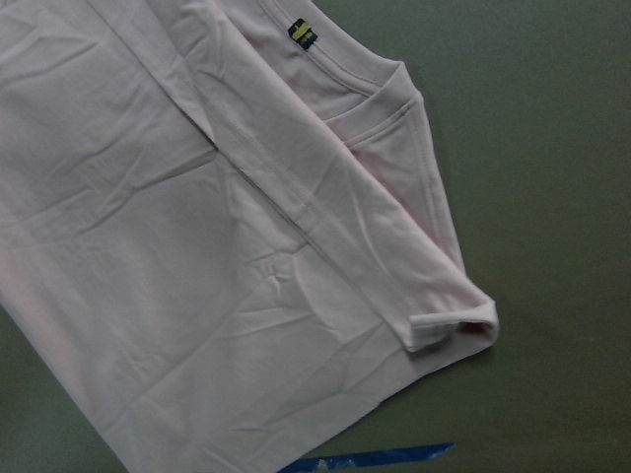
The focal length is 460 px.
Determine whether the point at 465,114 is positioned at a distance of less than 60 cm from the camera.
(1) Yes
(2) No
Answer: (1) Yes
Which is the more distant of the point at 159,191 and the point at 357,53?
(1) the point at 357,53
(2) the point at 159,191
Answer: (2) the point at 159,191
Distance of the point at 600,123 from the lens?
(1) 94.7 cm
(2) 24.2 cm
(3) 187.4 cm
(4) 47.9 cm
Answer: (2) 24.2 cm
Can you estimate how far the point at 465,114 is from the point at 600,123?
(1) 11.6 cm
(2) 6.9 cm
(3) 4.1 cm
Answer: (2) 6.9 cm
